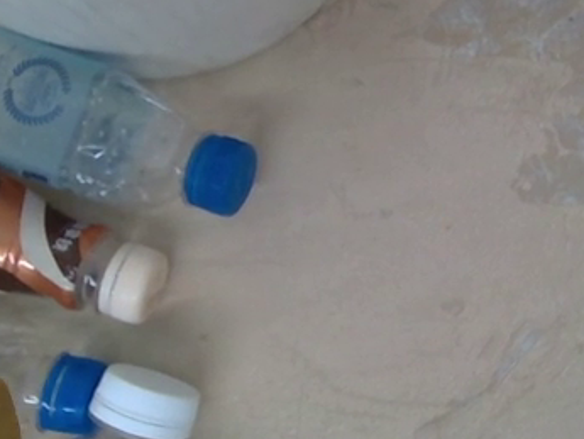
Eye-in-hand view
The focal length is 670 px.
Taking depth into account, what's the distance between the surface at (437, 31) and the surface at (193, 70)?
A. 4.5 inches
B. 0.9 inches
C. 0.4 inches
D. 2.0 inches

A.

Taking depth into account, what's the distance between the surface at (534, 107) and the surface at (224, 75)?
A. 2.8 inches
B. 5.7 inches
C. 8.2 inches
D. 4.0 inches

B.

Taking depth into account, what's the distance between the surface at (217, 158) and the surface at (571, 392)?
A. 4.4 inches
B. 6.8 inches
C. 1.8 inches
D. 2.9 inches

B.

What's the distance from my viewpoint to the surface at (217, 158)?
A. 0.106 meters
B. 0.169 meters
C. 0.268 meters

C.

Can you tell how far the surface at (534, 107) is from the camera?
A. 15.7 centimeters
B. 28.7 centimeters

B.

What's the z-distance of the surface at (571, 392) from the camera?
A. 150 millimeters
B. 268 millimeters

B.

